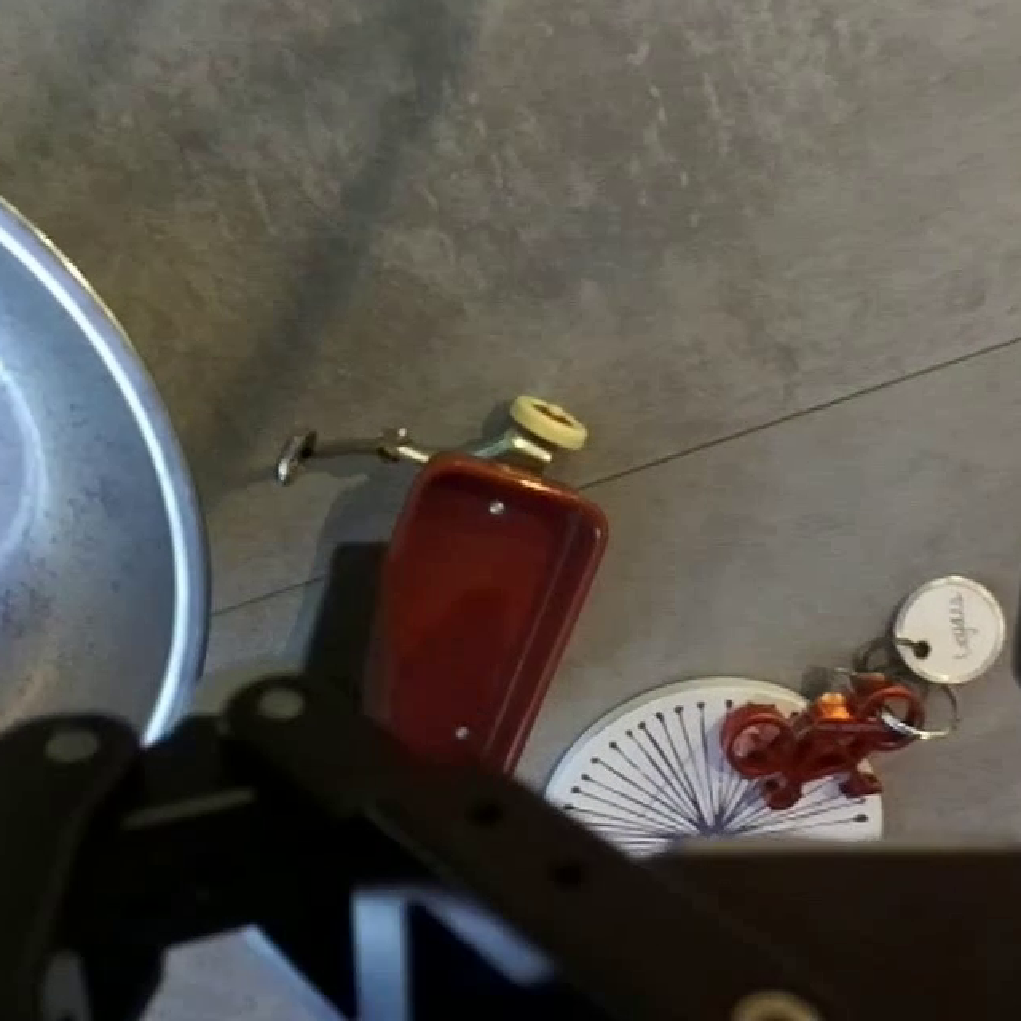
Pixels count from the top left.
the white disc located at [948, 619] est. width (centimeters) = 3.3
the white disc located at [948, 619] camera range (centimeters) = 33.8
